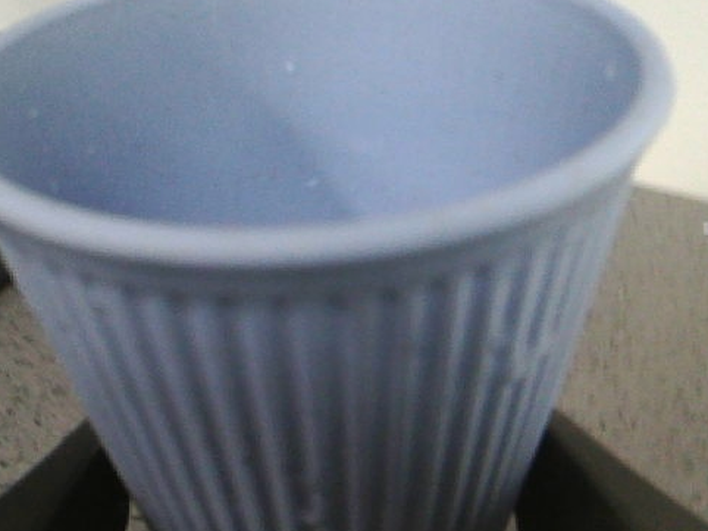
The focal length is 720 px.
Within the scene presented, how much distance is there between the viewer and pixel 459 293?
6.0cm

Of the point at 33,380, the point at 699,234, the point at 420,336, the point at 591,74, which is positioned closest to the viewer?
the point at 420,336

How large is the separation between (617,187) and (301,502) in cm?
4.5

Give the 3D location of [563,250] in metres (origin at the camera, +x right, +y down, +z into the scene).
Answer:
(0.019, -0.001, 0.065)

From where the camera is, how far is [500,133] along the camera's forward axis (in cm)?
11.2

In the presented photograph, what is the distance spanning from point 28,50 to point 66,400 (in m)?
0.165

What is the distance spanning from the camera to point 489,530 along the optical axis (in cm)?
9.3

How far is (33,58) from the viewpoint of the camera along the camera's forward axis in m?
0.095

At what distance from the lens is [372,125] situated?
12.5cm

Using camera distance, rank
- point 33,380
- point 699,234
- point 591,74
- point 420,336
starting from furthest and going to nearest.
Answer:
point 699,234
point 33,380
point 591,74
point 420,336

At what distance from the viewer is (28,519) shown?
8.0 cm

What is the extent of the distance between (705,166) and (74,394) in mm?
311

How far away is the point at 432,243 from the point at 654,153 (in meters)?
0.354

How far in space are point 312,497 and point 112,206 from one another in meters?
0.058

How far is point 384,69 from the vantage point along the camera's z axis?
4.72 inches

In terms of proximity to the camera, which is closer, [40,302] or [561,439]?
[40,302]

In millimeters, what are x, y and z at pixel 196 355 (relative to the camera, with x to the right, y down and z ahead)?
(-14, 8, 62)

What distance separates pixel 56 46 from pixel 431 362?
7.0cm

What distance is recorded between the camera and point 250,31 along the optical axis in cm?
11.7

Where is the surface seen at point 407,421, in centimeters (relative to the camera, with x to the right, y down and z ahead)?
(0.5, 1.5, 7.0)

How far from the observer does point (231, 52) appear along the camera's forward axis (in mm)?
117

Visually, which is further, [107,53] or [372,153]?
[372,153]

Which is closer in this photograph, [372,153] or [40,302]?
[40,302]
